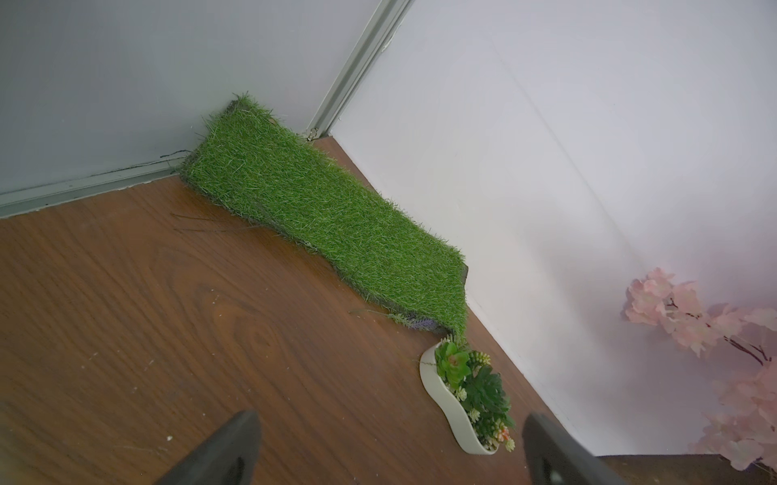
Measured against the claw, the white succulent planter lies right.
